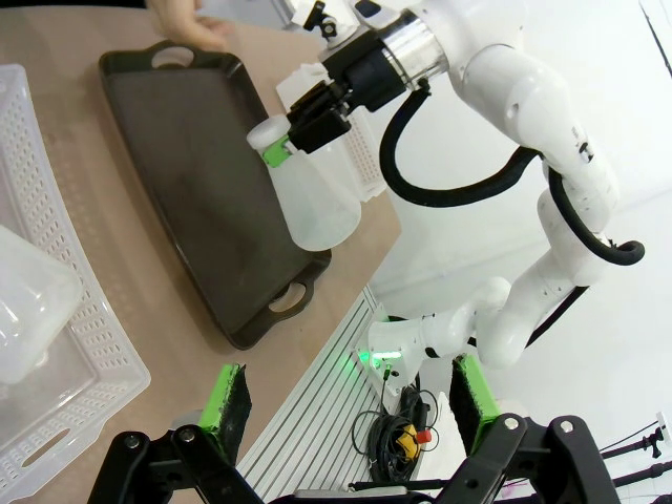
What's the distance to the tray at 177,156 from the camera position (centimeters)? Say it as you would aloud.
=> Forty-four centimetres.
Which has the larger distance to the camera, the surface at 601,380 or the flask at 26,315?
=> The surface at 601,380.
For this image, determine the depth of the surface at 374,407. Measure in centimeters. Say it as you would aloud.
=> Ninety-eight centimetres.
